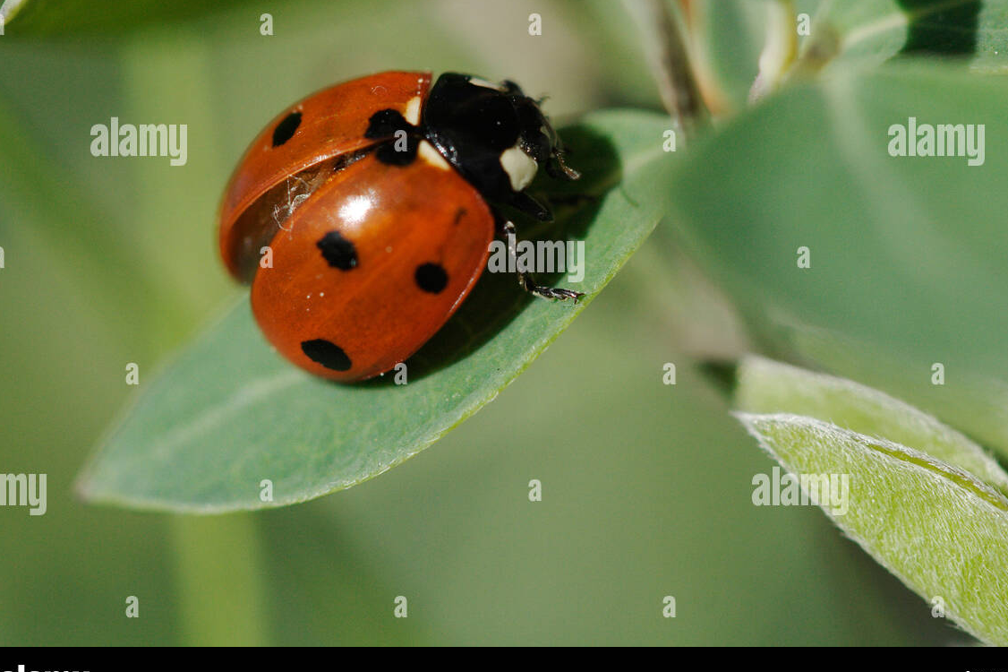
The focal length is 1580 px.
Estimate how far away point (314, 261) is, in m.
0.029
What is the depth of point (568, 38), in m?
0.038
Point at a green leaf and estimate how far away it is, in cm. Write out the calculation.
Position in the image: (381, 417)
Edge pixels: (89, 497), (656, 203)
Apparent size = sqrt((656 - 89)^2 + (497 - 203)^2) = 639 px
Actual size ≈ 1.1 cm
Distance from the camera = focal length * actual size / apparent size = 1580 * 1.1 / 639 = 2.7 cm
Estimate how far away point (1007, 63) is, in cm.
2.4
